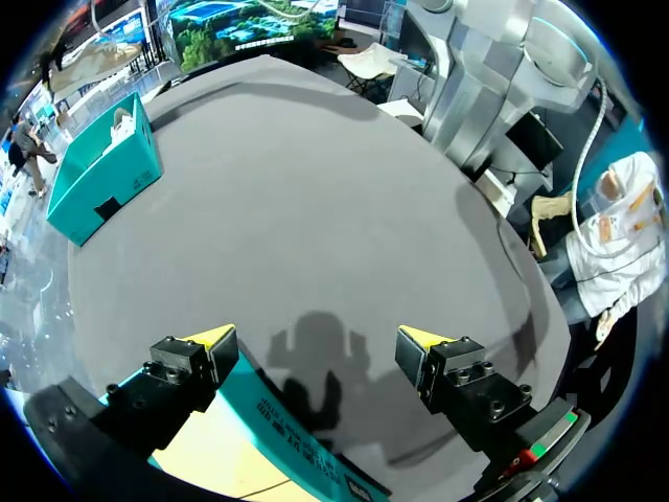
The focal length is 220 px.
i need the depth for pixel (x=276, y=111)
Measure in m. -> 0.491
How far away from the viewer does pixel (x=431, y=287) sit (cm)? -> 33.6
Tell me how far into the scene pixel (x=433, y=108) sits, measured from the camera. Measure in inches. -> 27.7
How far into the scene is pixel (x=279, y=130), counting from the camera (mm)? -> 457
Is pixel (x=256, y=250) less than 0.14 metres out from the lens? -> nope
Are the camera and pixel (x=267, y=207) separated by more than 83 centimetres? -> nope
